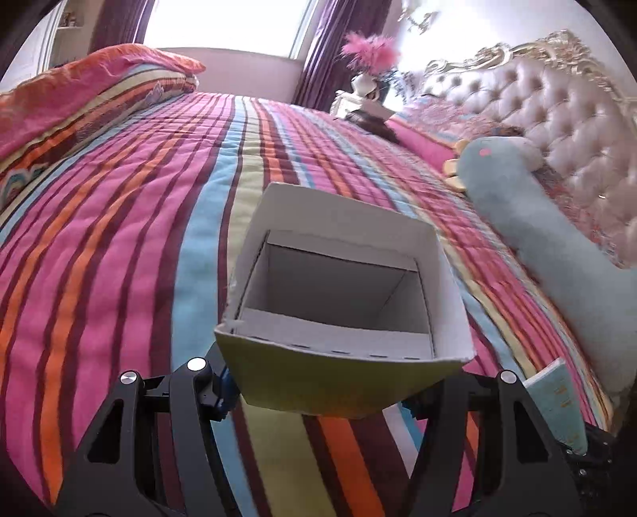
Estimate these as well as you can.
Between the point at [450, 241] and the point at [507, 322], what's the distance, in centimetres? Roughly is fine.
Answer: 16cm
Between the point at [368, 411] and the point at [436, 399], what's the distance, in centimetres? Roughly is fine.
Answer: 4cm
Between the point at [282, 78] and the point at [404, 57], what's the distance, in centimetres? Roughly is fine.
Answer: 121cm
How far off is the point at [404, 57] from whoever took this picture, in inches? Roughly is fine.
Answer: Roughly 51in from the viewpoint.
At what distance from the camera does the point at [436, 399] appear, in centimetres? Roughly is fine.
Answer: That's 6cm.
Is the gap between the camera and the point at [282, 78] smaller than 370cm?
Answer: Yes.
